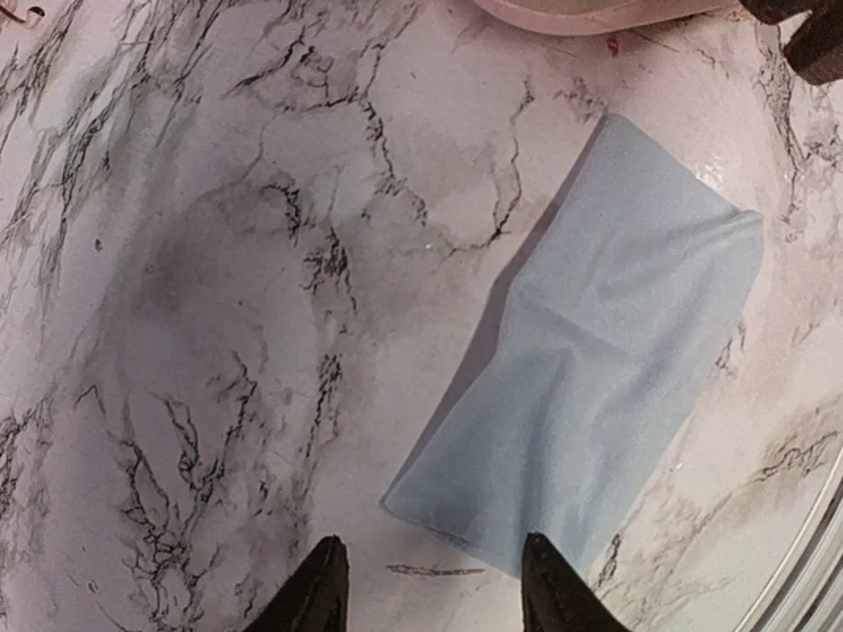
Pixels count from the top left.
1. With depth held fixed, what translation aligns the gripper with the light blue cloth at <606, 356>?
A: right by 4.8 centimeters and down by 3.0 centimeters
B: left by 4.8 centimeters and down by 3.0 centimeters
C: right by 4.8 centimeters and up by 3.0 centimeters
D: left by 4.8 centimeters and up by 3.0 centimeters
C: right by 4.8 centimeters and up by 3.0 centimeters
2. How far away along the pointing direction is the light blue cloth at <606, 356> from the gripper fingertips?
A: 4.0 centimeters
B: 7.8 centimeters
A: 4.0 centimeters
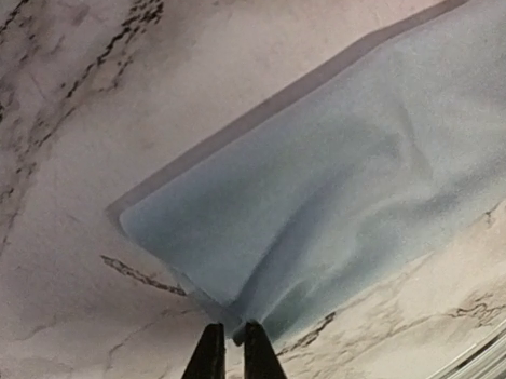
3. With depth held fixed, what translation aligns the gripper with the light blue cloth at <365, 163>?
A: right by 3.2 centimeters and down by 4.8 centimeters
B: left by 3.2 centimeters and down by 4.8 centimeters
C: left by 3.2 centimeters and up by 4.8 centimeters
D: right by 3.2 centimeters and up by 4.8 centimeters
D: right by 3.2 centimeters and up by 4.8 centimeters
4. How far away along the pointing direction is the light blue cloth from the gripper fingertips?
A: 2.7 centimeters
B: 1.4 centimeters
B: 1.4 centimeters
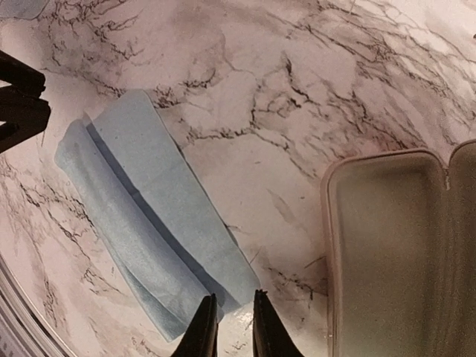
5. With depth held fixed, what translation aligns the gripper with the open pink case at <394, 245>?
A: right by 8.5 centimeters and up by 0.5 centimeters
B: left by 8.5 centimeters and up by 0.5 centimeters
A: right by 8.5 centimeters and up by 0.5 centimeters
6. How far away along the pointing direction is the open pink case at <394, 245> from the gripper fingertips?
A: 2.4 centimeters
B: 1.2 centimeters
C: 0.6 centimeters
A: 2.4 centimeters
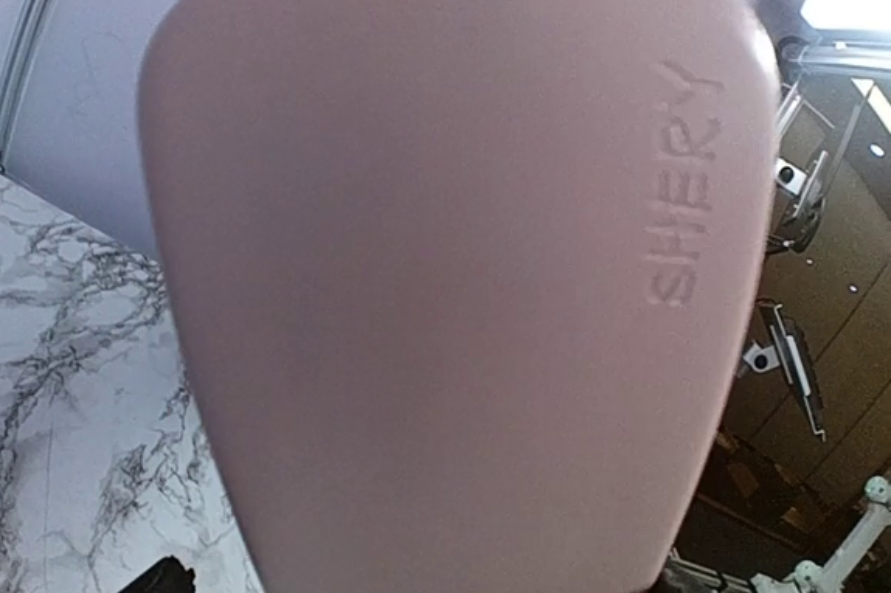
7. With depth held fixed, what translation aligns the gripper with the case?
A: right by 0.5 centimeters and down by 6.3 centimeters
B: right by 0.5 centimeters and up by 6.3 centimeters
B: right by 0.5 centimeters and up by 6.3 centimeters
